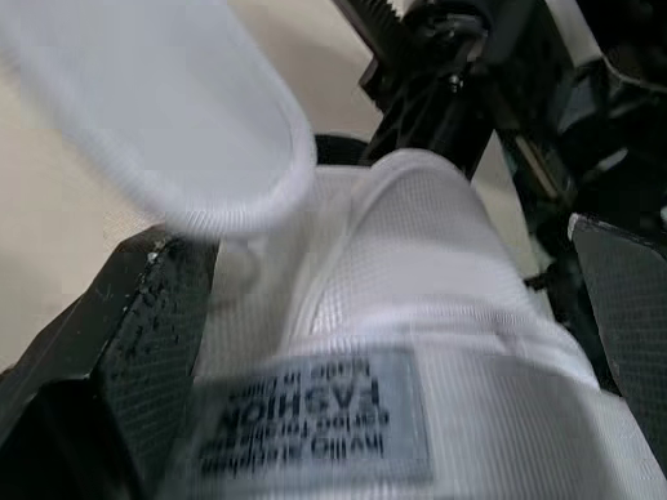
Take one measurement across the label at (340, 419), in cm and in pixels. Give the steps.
True size: about 3.6 cm
Endpoints: (189, 432), (423, 413)
Size in the image = sqrt((423 - 189)^2 + (432 - 413)^2) = 235 px
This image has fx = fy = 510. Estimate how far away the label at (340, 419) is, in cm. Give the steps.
Depth = focal length * true size / size in the image = 510 * 3.6 / 235 = 7.8 cm
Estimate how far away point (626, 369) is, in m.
0.084
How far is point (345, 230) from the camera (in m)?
0.103
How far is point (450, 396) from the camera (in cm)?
7.7
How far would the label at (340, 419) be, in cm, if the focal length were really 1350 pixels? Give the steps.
Depth = focal length * true size / size in the image = 1350 * 3.6 / 235 = 20.7 cm
